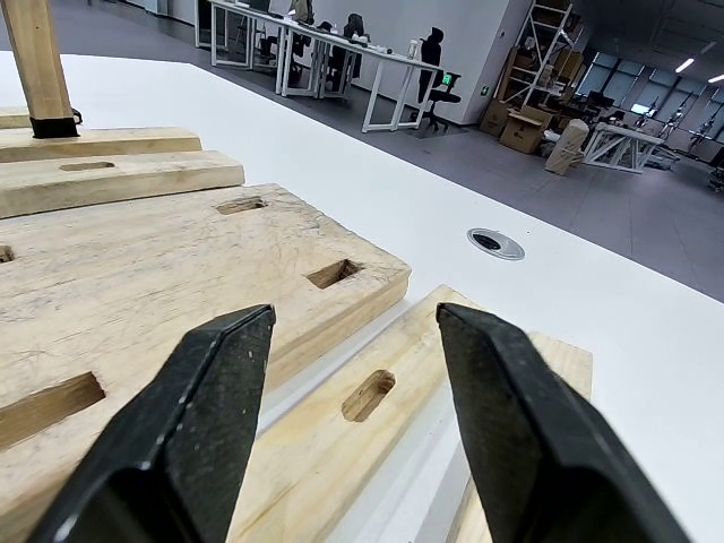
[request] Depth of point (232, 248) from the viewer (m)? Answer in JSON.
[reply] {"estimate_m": 0.192}
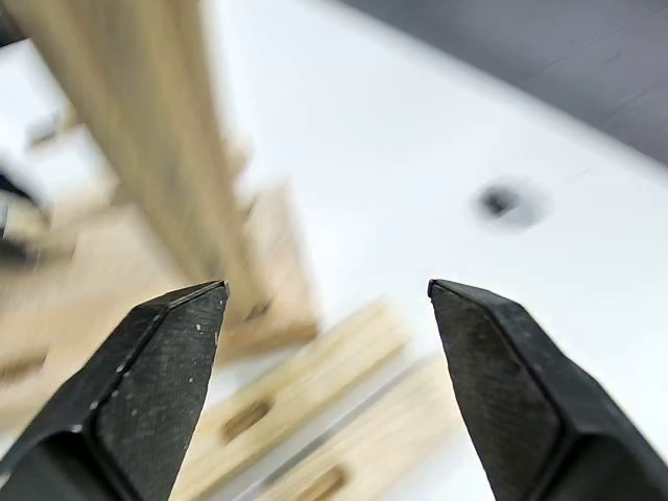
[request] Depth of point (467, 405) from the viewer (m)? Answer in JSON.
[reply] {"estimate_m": 0.079}
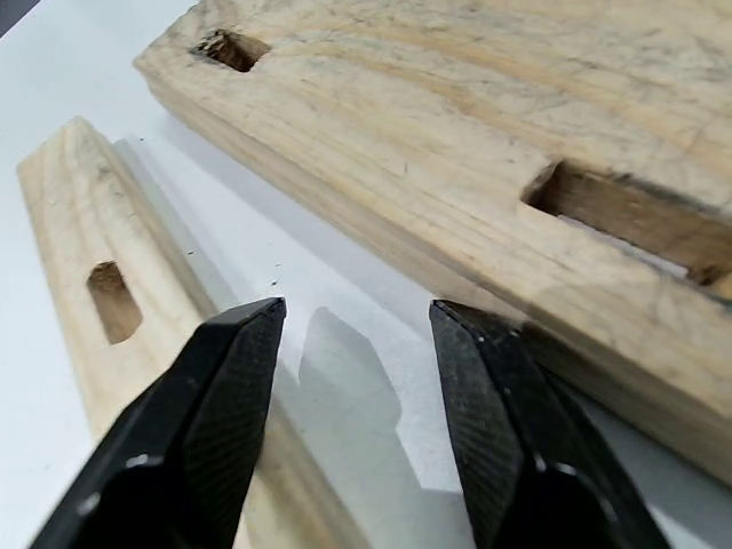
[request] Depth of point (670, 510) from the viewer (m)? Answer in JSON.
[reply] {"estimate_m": 0.073}
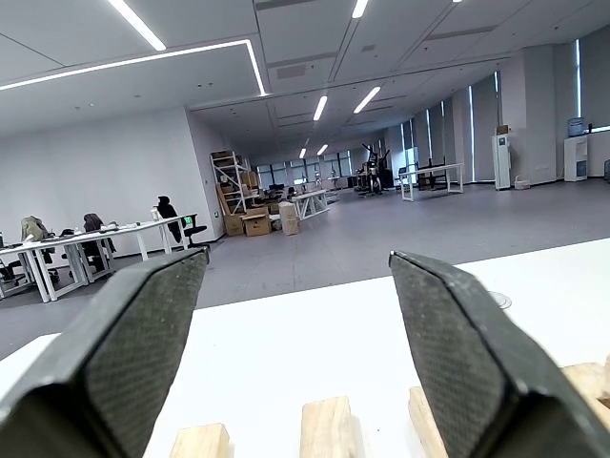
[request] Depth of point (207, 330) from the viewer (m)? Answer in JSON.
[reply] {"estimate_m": 0.404}
